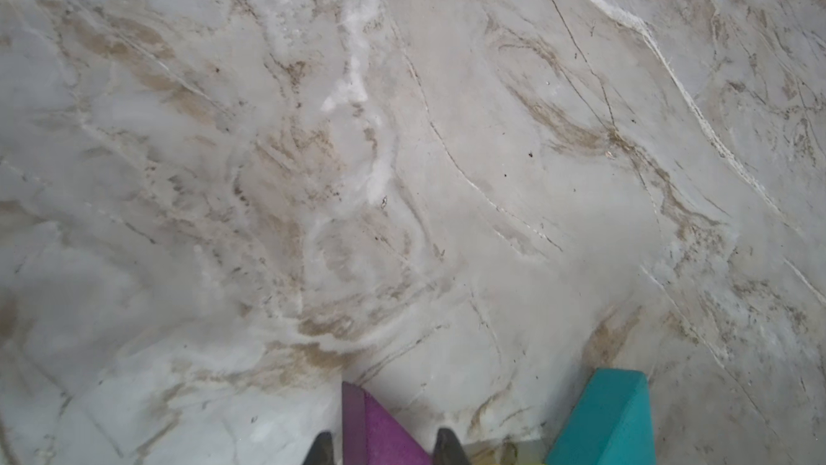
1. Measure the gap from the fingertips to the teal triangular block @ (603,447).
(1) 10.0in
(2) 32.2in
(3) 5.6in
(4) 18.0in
(3)
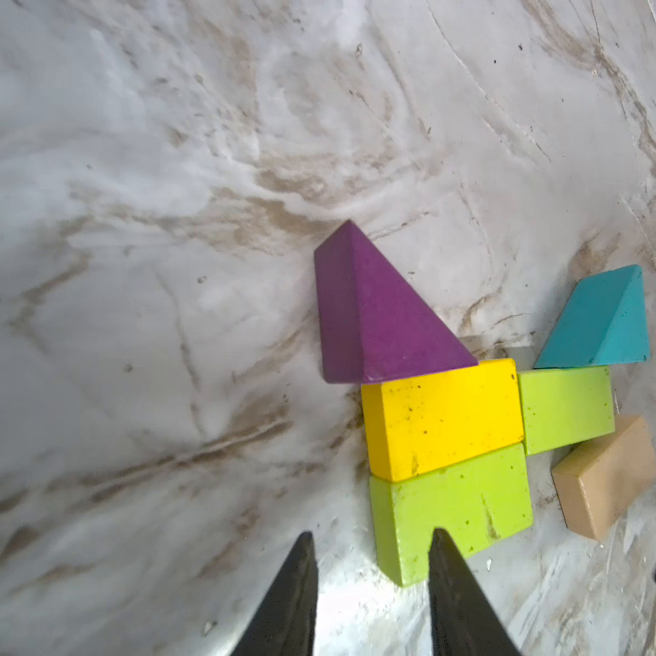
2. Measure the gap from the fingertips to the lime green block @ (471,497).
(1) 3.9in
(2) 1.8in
(2)
